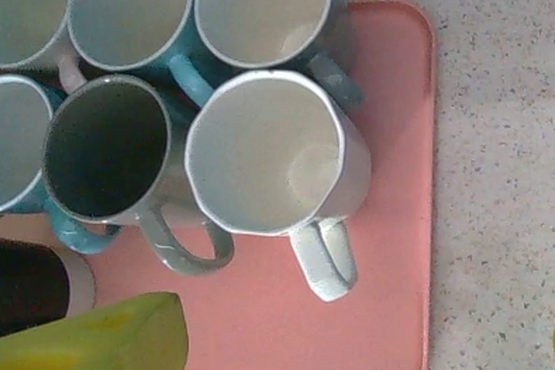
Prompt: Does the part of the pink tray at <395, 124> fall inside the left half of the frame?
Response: no

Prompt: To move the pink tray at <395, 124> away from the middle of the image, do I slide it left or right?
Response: right

